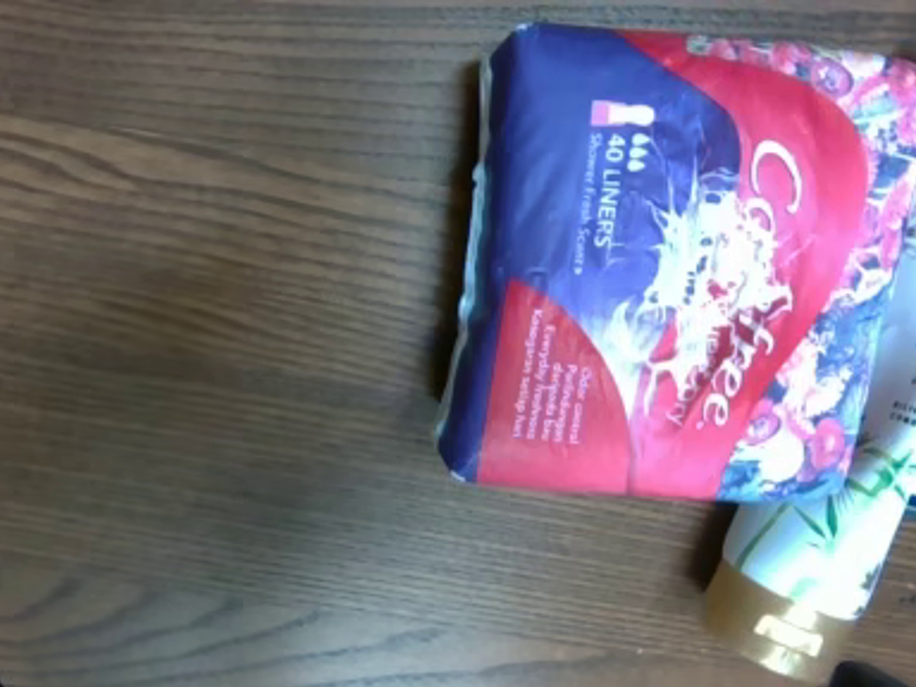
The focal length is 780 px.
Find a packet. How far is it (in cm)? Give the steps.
Position in the image: (700, 168)
Opposite edges: (470, 242), (889, 294)
Size in the image = √((889 - 470)² + (294 - 242)²) = 422 px
Physical size ≈ 12.0 cm
Depth = focal length × physical size / size in the image = 780 × 12.0 / 422 = 22.2 cm
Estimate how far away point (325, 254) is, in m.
0.268
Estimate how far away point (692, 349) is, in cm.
22.1
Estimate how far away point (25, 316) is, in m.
0.270
